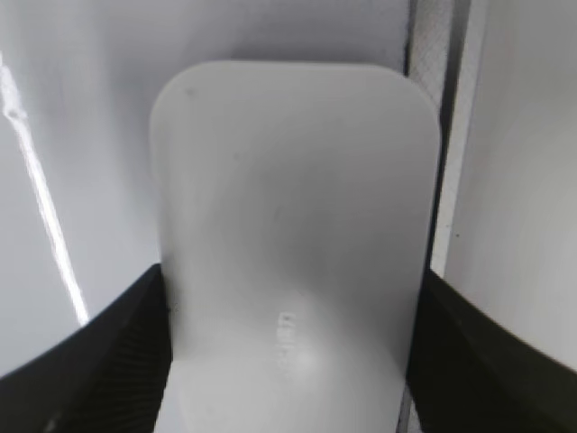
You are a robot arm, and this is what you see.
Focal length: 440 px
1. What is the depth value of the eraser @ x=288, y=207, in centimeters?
10 centimeters
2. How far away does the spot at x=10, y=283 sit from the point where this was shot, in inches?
6 inches
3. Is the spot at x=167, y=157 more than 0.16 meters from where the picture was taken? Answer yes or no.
no
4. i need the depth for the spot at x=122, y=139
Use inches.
5 inches
